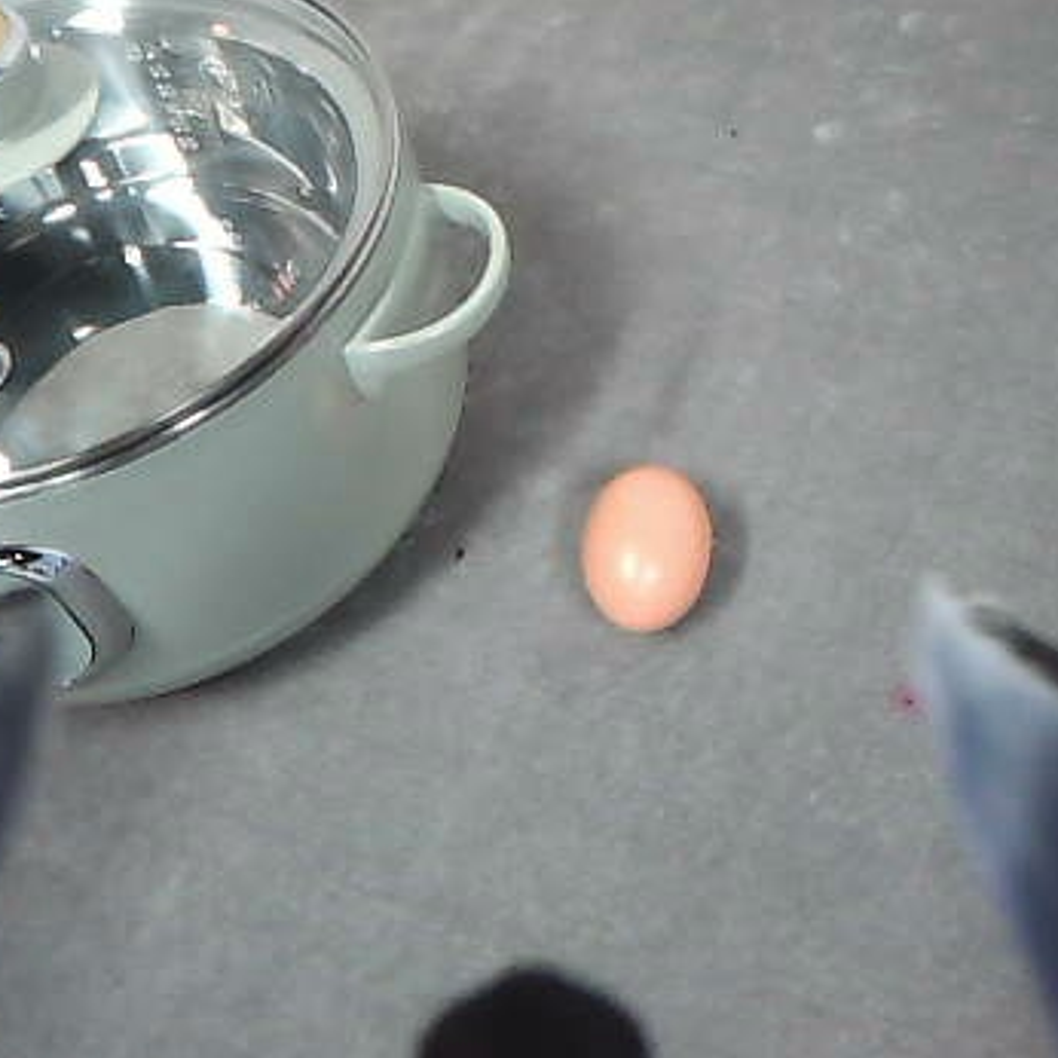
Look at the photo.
Distance of the egg near <646, 542> from the lens in millimetres? Answer in JSON.
Answer: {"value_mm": 438}
Distance of the lid near <25, 227> from the lens in millimetres? Answer in JSON.
Answer: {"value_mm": 504}
Distance of the pot near <59, 298> from the lens in millimetres? Answer in JSON.
Answer: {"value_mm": 524}
Does the egg near <646, 542> measure less than 20 mm from side to side? Answer in JSON.
Answer: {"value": false}
